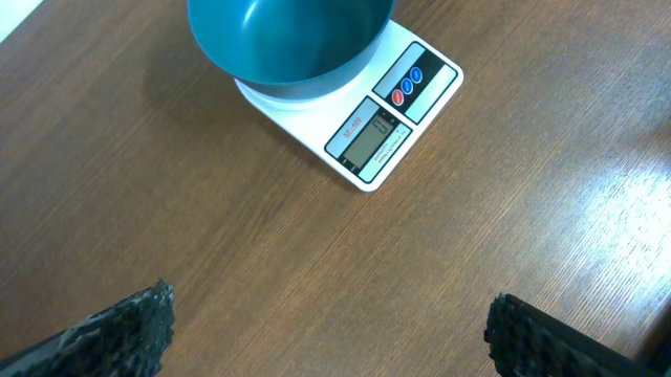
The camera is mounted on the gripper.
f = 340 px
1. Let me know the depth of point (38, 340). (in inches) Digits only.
13.2
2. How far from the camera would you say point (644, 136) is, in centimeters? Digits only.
30.9
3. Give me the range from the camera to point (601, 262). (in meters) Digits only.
0.291
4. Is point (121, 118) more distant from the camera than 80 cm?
no
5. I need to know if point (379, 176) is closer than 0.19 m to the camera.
no
